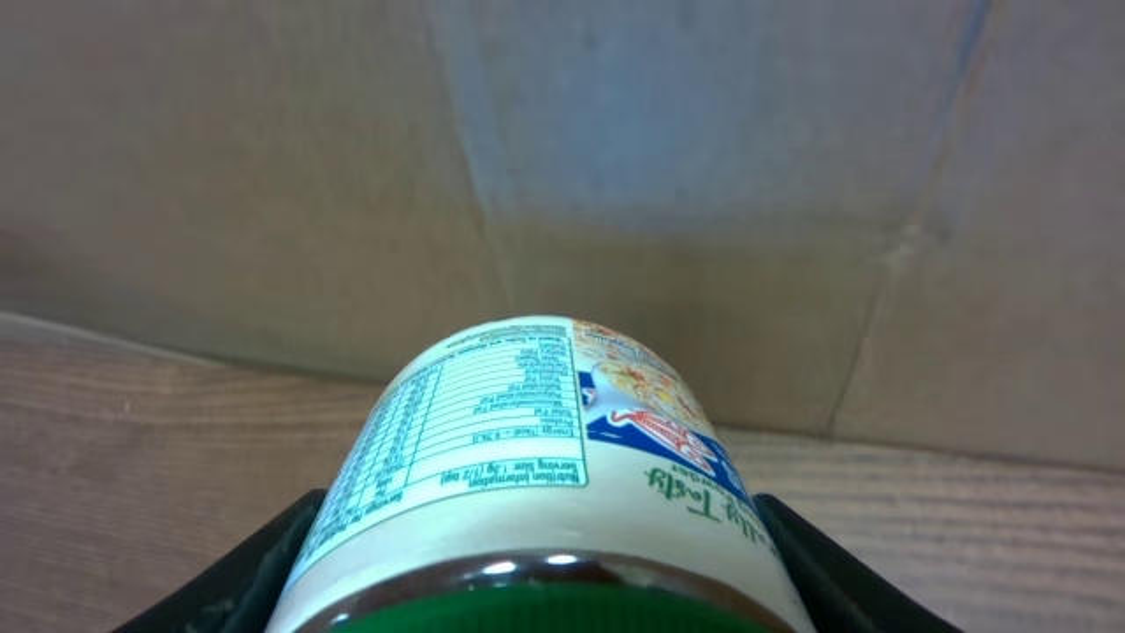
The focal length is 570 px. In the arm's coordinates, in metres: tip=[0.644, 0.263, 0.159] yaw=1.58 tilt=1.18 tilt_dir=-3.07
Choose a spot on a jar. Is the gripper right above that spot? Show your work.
Jar: pixel (537, 503)
Going straight down, the gripper lands at: (555, 522)
Error right in the image ≈ 0.003 m
Error up in the image ≈ -0.011 m, after correcting for the viewing angle (in raw pixels, the point is above the landing spot)
Image right, in the arm's axes = (cos(yaw), sin(yaw)) = (cos(1.58), sin(1.58)) = (-0.009, 1.000)
Image up, in the arm's axes = (-sin(yaw), cos(yaw)) = (-1.000, -0.009)
Move = error right × image right + error up × image up = 0.003 × (-0.009, 1.000) + (-0.011) × (-1.000, -0.009) = (0.011, 0.003) m
Goal = tip + move = (0.644, 0.263) + (0.011, 0.003) = (0.655, 0.266) m
Distance to move = √(0.011² + 0.003²) = 0.011 m
Lined up (within 0.02 m)? 0.011 < 0.02, so yes
